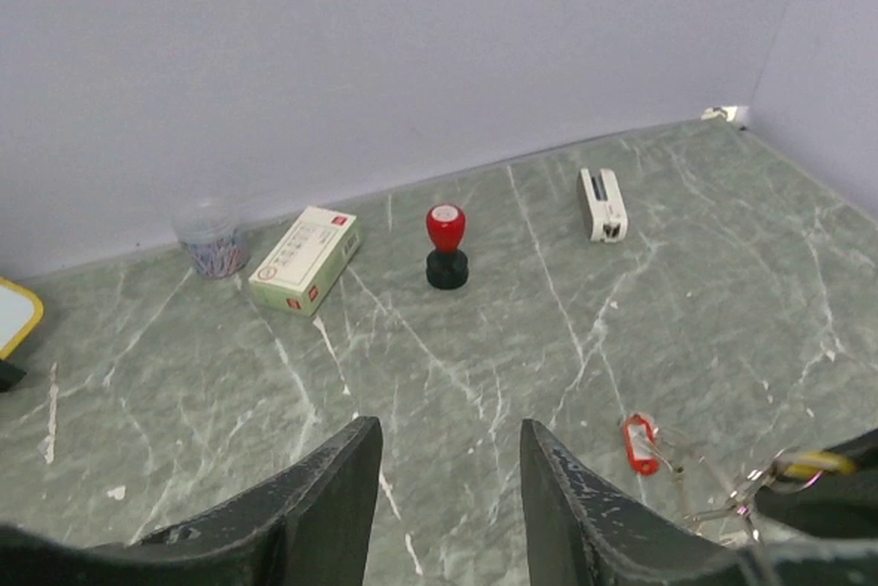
Would the small box at (x=308, y=259) have to move left to line up with the gripper? Return a boolean.
False
Is the small box at (x=308, y=259) to the right of the red-headed key tag or to the left of it, in the image?
left
To get to the small box at (x=308, y=259), what vertical direction in the photo does the red-headed key tag need to move in?
up
